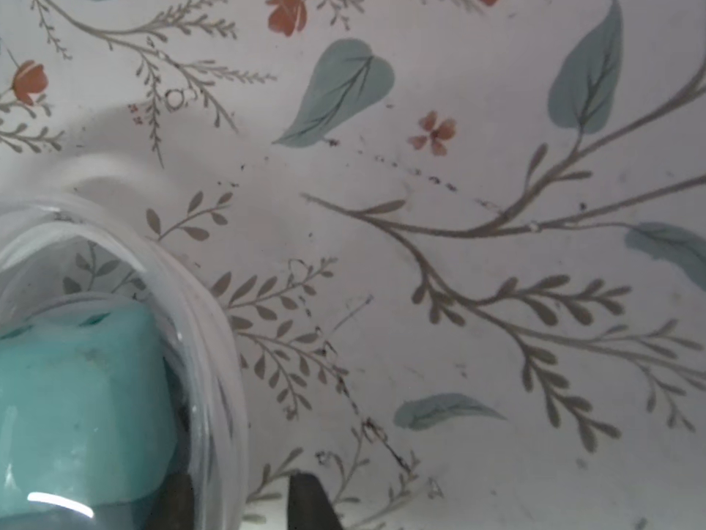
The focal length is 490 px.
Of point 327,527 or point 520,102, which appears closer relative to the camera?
point 327,527

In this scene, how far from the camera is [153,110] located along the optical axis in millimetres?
128

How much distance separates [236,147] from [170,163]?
1.9 cm

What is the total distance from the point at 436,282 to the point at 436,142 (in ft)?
0.109

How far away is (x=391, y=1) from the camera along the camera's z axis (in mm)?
132

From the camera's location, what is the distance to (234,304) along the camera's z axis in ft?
0.422

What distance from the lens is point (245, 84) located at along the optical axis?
0.129 meters

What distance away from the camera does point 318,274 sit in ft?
0.427

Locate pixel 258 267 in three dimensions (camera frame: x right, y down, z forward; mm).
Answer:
(-26, 0, 129)

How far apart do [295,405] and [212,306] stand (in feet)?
0.106

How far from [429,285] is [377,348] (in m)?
0.020

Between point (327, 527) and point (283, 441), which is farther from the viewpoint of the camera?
point (283, 441)

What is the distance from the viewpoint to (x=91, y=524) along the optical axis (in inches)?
3.44

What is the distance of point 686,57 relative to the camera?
0.448ft

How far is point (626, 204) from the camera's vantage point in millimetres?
135

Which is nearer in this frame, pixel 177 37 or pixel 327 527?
pixel 327 527

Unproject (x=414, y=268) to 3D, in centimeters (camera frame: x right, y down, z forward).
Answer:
(1.4, 0.0, 13.2)

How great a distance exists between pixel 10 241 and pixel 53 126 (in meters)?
0.034

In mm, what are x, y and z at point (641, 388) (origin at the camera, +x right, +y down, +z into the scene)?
(64, 26, 135)

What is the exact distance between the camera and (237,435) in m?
0.128

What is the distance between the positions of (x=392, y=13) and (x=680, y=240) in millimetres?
85
